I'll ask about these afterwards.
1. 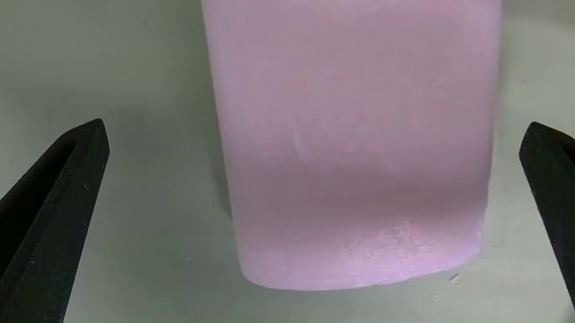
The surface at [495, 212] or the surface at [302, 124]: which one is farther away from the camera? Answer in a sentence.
As for the surface at [495, 212] and the surface at [302, 124], the farther away is the surface at [495, 212].
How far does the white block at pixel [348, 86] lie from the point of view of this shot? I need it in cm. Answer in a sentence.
Looking through the camera, the white block at pixel [348, 86] is about 11.0 cm away.
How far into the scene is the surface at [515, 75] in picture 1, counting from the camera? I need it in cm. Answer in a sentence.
The z-distance from the camera to the surface at [515, 75] in picture 1 is 14.0 cm.
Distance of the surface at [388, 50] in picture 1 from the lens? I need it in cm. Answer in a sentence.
Along the camera's viewing axis, the surface at [388, 50] in picture 1 is 10.7 cm out.
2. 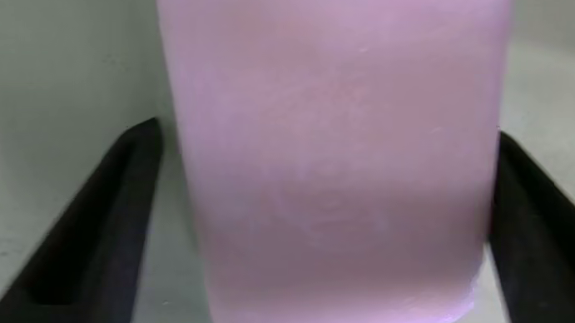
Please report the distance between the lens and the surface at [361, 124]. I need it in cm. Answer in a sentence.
Seen from the camera, the surface at [361, 124] lies at a depth of 9.5 cm.
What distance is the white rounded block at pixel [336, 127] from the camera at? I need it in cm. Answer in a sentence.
The range from the camera to the white rounded block at pixel [336, 127] is 9.5 cm.
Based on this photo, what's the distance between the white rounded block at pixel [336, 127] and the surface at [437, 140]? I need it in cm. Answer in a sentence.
Taking depth into account, the white rounded block at pixel [336, 127] and the surface at [437, 140] are 1.8 cm apart.
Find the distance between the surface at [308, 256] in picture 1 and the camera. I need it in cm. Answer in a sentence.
The camera is separated from the surface at [308, 256] in picture 1 by 12.8 cm.
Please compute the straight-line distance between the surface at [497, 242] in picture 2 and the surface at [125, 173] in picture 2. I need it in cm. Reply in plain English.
Straight-line distance, the surface at [497, 242] in picture 2 to the surface at [125, 173] in picture 2: 7.2 cm.
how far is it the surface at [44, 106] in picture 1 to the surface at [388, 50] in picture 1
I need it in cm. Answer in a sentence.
The distance from the surface at [44, 106] in picture 1 to the surface at [388, 50] in picture 1 is 8.8 cm.
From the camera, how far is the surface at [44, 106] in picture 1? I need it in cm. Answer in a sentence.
The range from the camera to the surface at [44, 106] in picture 1 is 13.7 cm.
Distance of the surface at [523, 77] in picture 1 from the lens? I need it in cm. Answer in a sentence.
The range from the camera to the surface at [523, 77] in picture 1 is 14.0 cm.
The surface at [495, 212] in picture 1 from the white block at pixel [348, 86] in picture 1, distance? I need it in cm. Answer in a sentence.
As the crow flies, the surface at [495, 212] in picture 1 to the white block at pixel [348, 86] in picture 1 is 7.2 cm.
